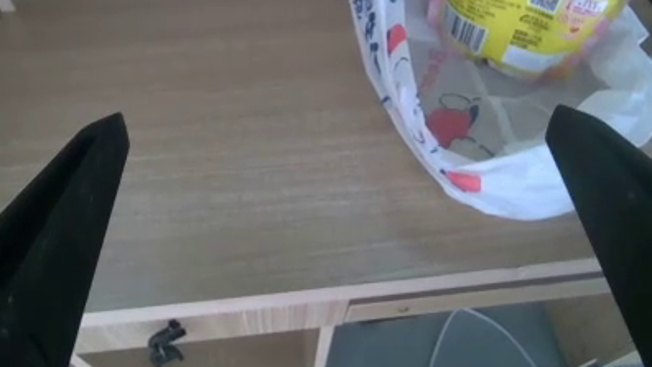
### Could you work out the distance between the bag at (481, 125) and the surface at (214, 73)? (in cm) No need to be exact. Reply in plain English.
The distance is about 24 cm.

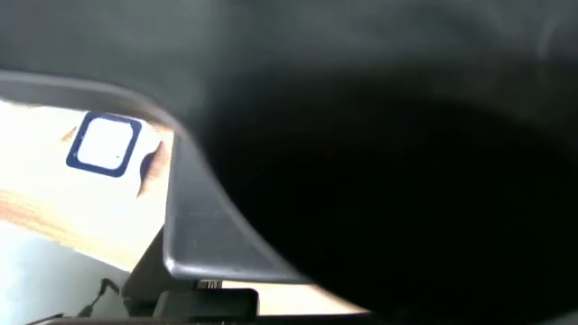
### Could you work out the distance between the surface at (275, 303) and the surface at (97, 178)? (in cm) No need to be exact. Reply in plain English.
The distance is about 33 cm.

